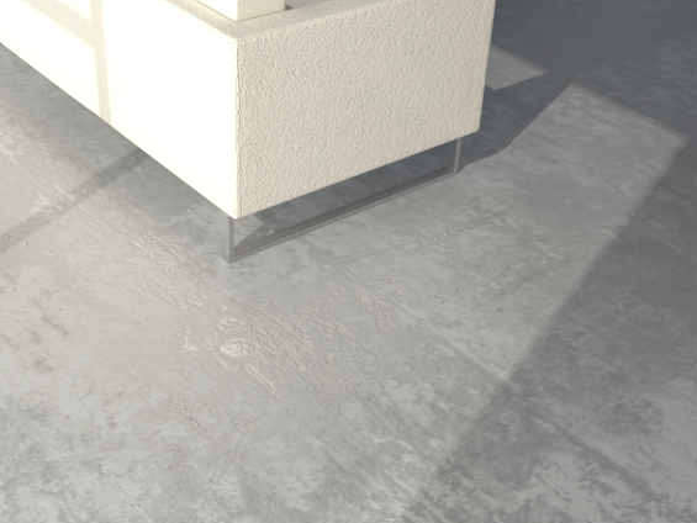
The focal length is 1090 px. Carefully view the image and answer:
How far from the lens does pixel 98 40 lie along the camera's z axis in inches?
108

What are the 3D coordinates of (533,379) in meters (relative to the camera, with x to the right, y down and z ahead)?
(0.40, 0.25, 2.33)

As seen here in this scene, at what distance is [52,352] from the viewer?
2.33 meters

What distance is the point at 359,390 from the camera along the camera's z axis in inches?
89.5

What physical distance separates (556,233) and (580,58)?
118 cm

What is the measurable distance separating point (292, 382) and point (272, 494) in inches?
12.5

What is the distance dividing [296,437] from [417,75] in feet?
3.28

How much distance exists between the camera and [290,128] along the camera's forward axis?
2484 millimetres

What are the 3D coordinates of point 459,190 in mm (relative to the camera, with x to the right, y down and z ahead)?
(304, -194, 2984)

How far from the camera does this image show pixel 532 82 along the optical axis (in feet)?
11.8

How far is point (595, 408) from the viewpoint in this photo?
2261 millimetres

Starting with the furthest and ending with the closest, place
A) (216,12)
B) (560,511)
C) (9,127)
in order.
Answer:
(9,127) > (216,12) > (560,511)

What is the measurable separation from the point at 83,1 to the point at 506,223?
121cm

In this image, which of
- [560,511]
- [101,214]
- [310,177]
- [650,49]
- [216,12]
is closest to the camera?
[560,511]

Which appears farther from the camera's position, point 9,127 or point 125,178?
point 9,127

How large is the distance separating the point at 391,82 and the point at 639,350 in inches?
33.8

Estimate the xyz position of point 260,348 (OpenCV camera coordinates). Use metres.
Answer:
(-0.19, 0.19, 2.37)

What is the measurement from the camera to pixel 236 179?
2451 mm

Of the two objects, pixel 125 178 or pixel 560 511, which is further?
pixel 125 178

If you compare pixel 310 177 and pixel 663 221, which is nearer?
pixel 310 177

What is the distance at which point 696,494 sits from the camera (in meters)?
2.07

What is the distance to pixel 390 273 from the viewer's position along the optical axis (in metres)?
2.64

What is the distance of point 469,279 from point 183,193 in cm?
81
